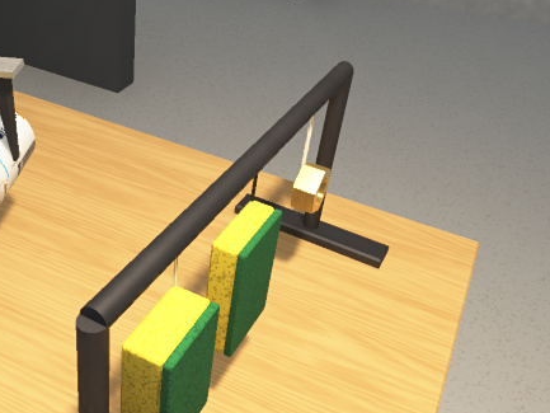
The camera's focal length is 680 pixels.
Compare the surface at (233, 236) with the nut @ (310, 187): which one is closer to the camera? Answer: the surface at (233, 236)
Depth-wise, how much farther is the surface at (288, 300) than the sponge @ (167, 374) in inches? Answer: about 10.6 in
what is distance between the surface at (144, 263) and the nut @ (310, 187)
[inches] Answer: about 10.2 in
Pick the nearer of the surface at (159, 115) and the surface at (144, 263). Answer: the surface at (144, 263)
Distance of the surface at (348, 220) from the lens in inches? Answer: about 29.5 in
